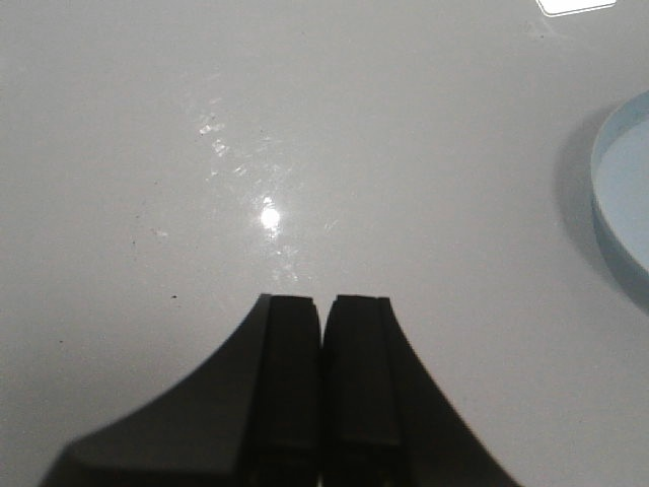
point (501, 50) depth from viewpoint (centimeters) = 41.0
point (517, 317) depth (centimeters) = 30.4
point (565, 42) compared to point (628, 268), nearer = point (628, 268)
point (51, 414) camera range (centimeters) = 29.5
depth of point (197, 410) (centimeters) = 7.2
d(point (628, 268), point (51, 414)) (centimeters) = 36.2
